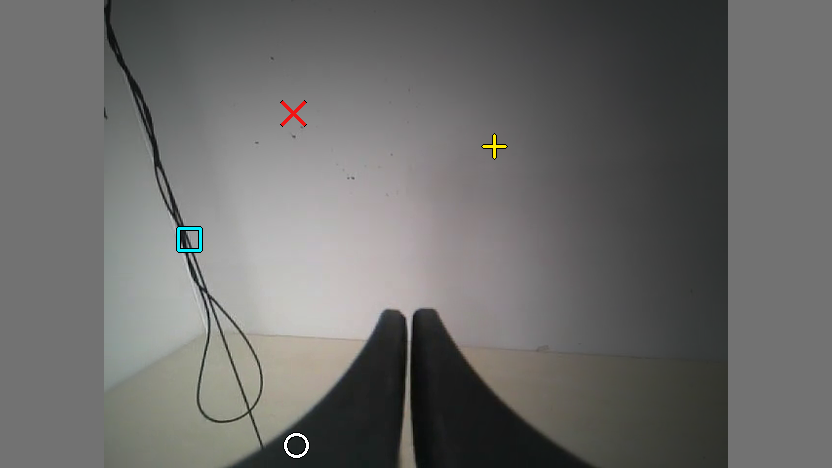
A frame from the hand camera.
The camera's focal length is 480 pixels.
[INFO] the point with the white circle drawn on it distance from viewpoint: 0.063 meters
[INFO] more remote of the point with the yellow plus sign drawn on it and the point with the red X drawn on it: The point with the red X drawn on it
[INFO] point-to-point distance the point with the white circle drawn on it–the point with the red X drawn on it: 0.786 meters
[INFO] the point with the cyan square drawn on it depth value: 0.998 meters
